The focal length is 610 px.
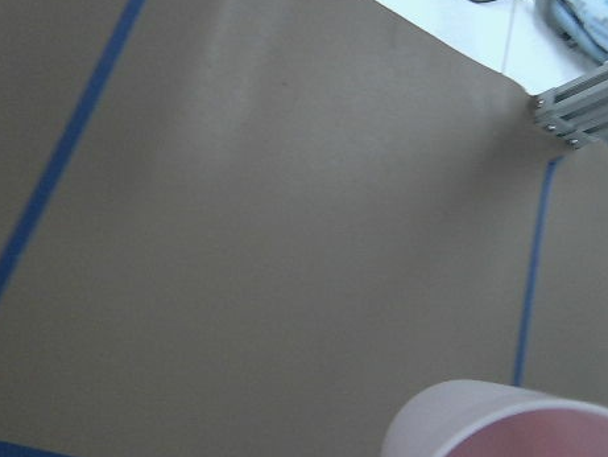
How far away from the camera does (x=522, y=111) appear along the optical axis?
647mm

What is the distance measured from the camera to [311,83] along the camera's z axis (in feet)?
1.609

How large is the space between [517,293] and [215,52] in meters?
0.376

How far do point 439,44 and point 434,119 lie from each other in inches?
3.16

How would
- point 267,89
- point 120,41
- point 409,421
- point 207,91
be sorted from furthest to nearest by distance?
point 267,89, point 207,91, point 120,41, point 409,421

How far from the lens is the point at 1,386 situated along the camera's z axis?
33.9 cm

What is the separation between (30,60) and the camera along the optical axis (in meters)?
0.371

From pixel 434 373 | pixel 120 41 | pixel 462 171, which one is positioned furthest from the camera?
pixel 462 171

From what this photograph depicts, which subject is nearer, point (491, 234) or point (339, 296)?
point (339, 296)

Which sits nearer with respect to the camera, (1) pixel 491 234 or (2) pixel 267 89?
(2) pixel 267 89

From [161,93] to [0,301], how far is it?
163 mm

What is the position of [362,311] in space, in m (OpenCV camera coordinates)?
(0.046, 0.066, 0.489)

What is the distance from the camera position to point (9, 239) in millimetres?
351

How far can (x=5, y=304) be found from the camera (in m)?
0.345

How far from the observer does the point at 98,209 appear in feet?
1.251

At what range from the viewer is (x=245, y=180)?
44.3 centimetres

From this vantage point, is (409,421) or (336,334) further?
(336,334)

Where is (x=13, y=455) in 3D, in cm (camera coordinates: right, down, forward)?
(-15.2, 11.9, 33.7)

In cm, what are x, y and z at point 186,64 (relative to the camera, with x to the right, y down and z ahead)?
(-8.1, -11.4, 42.9)

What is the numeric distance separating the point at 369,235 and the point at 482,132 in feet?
0.611

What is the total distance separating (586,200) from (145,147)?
52.3cm

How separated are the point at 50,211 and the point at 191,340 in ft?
0.383

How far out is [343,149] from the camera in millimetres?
500
